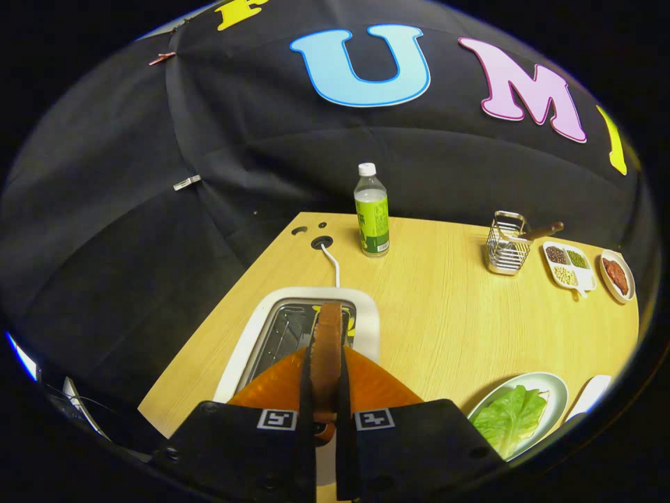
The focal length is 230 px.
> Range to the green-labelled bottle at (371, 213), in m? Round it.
0.42 meters
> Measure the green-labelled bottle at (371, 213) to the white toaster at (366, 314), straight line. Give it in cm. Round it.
27 centimeters
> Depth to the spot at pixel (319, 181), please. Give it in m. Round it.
0.62 meters
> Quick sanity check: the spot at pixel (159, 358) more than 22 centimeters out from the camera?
Yes
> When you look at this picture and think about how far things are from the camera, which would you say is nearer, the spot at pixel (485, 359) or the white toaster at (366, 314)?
The white toaster at (366, 314)
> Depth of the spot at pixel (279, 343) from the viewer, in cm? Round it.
20 centimeters
